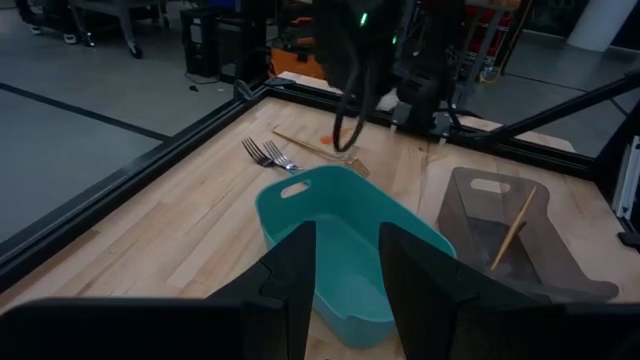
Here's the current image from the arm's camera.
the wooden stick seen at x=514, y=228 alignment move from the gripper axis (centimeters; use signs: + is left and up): [-23.8, -14.2]
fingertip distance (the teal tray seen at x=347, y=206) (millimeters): 358
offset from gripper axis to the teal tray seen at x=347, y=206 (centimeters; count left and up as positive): [-2.5, -13.5]
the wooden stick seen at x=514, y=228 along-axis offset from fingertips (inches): 10.8
